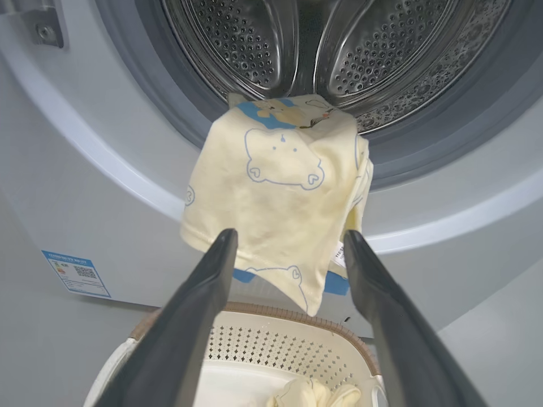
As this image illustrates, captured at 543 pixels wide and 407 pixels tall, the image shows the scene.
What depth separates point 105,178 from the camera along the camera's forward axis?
252 mm

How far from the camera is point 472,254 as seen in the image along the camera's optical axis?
0.921 ft

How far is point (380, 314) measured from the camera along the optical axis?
0.072m

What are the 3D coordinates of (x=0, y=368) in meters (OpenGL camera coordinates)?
(-0.351, -0.214, -0.364)

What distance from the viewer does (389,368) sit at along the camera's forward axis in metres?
0.064

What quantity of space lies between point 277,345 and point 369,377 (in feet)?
0.373

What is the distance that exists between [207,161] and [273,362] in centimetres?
30.0

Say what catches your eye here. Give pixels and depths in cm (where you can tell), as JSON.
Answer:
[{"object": "drum", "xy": [323, 45], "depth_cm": 50.0}, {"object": "blue energy label", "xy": [77, 274]}, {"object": "hanging garment", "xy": [278, 186], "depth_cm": 22.4}]

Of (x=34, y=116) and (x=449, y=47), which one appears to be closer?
(x=34, y=116)

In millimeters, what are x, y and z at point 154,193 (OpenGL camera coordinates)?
(-103, 9, -253)

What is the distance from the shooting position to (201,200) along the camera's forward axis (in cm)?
22.5

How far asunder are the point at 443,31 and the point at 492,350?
58.8 centimetres

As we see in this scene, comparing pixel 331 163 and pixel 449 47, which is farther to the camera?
pixel 449 47

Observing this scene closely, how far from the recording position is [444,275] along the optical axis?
311 millimetres

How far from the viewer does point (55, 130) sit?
0.744 ft

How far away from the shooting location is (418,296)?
34.7 centimetres

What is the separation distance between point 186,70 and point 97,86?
0.239 ft

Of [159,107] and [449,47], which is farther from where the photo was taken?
[449,47]
